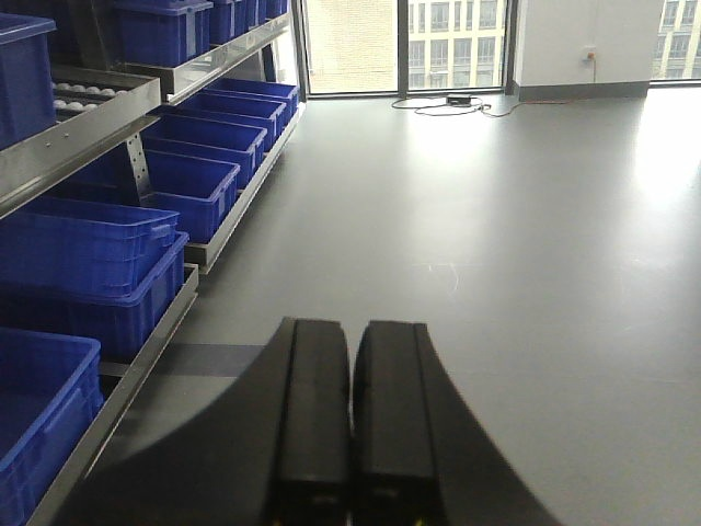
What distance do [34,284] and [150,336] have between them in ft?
0.889

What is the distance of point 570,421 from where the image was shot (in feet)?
4.226

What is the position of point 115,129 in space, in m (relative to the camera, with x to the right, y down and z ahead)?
(-0.482, -0.239, 1.190)

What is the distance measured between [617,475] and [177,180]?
1593mm

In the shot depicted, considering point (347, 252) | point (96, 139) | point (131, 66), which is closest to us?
point (96, 139)

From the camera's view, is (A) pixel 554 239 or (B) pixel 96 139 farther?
(A) pixel 554 239

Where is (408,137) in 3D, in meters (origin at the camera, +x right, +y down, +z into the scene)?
(0.444, -0.636, 3.382)

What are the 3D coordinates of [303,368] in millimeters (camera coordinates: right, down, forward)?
(-6, 24, 103)

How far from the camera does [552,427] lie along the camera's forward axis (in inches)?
50.13

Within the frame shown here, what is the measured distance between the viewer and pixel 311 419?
90 millimetres

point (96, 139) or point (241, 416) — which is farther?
point (96, 139)

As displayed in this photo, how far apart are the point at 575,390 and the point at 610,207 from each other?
3.932 ft

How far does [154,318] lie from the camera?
4.265 ft

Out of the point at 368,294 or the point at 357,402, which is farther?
the point at 368,294

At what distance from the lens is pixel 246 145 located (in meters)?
2.356

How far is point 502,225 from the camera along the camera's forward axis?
2225 mm

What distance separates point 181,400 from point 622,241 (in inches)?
65.01

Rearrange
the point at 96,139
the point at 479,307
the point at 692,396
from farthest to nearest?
the point at 479,307 → the point at 692,396 → the point at 96,139

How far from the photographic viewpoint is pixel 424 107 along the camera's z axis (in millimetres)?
4014

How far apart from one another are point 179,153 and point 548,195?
1.604 meters

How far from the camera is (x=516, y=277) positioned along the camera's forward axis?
186.1 centimetres

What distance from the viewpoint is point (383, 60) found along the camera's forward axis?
13.895 feet

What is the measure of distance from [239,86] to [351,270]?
1.601 m
